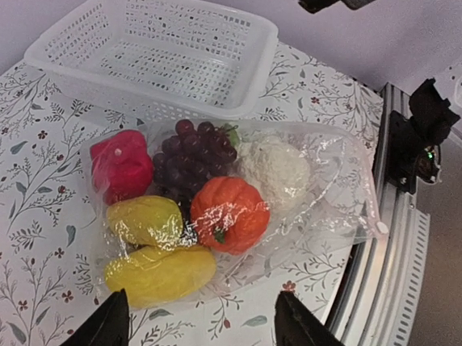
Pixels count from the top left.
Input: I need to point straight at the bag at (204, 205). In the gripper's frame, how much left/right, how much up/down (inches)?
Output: Right: 0.1 inches, then down: 2.1 inches.
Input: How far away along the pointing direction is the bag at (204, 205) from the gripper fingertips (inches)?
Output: 5.9 inches.
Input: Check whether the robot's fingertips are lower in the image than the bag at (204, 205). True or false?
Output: True.
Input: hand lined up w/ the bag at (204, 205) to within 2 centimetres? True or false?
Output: False.
